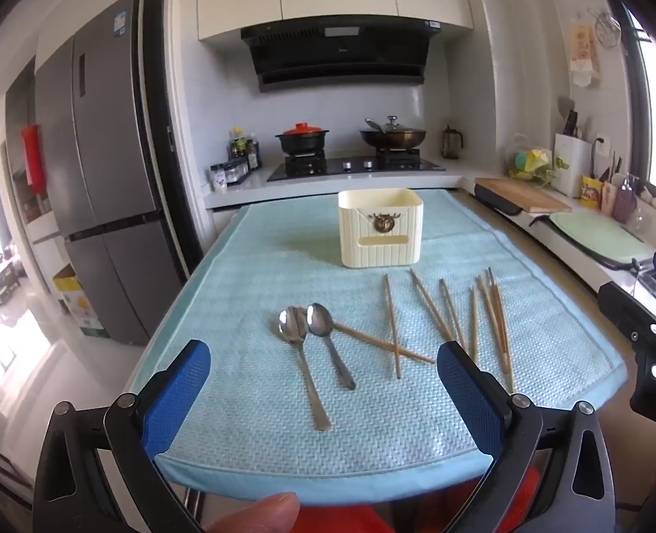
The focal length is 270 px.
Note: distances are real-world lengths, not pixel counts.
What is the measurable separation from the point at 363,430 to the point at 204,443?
18.3cm

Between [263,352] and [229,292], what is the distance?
0.611 ft

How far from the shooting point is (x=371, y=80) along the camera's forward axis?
117.4cm

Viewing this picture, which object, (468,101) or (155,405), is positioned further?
(468,101)

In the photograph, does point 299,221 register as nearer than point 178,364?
No

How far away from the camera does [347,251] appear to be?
53.0cm

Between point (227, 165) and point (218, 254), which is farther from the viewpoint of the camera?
point (227, 165)

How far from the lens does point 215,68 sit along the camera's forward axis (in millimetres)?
1004

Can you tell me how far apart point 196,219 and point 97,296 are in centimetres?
95.5

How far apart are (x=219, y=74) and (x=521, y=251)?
1.51m

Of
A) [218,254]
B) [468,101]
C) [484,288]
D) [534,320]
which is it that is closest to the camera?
[534,320]

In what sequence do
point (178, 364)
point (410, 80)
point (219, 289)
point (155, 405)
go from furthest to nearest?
point (410, 80), point (219, 289), point (178, 364), point (155, 405)

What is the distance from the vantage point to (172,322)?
433 mm

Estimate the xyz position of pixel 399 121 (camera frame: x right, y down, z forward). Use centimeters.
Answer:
(41.5, -83.1, 135.1)

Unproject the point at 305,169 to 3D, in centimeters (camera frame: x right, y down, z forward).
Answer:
(-10.0, -43.5, 115.3)

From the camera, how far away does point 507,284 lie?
44.1 centimetres

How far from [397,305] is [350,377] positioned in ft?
0.52

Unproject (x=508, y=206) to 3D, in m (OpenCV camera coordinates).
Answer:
(0.538, -0.177, 0.660)

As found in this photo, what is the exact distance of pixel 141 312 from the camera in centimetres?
119.7

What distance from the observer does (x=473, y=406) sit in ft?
0.24

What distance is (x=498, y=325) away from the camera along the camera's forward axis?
35.4cm

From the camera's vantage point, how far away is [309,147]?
1.14 meters

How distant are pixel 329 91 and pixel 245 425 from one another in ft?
5.02
